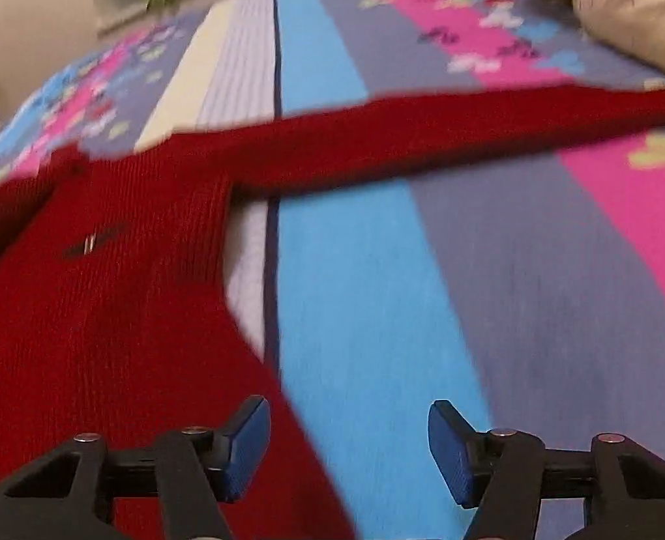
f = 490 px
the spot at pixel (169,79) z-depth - 79.2 centimetres
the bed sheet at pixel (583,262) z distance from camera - 26.5 centimetres
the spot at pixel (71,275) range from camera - 37.8 centimetres
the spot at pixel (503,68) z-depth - 50.3 centimetres
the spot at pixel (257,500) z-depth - 19.5 centimetres
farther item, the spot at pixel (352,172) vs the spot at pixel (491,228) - the spot at pixel (352,172)
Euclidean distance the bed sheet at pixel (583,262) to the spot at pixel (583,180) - 9.1 centimetres
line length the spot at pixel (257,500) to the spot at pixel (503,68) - 50.8 centimetres
